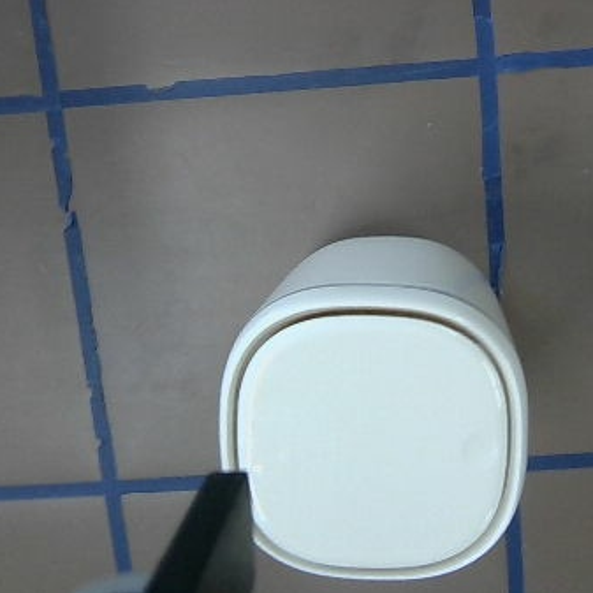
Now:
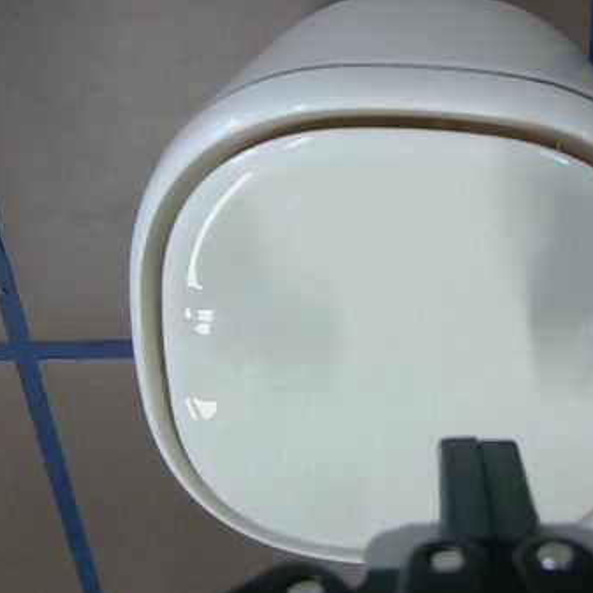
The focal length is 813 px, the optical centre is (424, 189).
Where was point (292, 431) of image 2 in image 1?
[307, 490]
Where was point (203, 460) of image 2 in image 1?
[257, 510]
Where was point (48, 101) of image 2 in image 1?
[146, 309]
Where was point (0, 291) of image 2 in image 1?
[100, 442]
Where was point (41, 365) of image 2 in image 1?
[123, 497]
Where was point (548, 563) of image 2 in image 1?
on the gripper
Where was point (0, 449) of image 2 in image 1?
[85, 569]
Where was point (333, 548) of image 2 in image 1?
[331, 569]
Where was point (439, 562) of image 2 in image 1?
on the gripper
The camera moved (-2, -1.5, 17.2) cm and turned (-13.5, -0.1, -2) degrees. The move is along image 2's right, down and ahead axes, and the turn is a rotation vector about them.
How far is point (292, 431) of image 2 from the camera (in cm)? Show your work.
Same point in image 1: (307, 490)
Lens distortion: small
Without the rotation = (307, 490) rotated by (13.5, 0.1, 2) degrees = (308, 282)
Shift in y = 282 - 431 = -149 px
Pixels from centre = 282 - 189 = 93 px
Depth = (focal length * move down - pixels from centre * move ahead) / shift = (813 * (-1.5) - 93 * 17.2) / (-149) = (-1219.5 - 1599.6) / (-149) = -2819.1 / (-149) = 18.9 cm
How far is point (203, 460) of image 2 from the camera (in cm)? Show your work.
Same point in image 1: (257, 510)
Lens distortion: small
Without the rotation = (257, 510) rotated by (13.5, 0.1, 2) degrees = (261, 298)
Shift in y = 298 - 460 = -162 px
Pixels from centre = 298 - 189 = 109 px
Depth = (focal length * move down - pixels from centre * move ahead) / shift = (813 * (-1.5) - 109 * 17.2) / (-162) = (-1219.5 - 1874.8) / (-162) = -3094.3 / (-162) = 19.1 cm
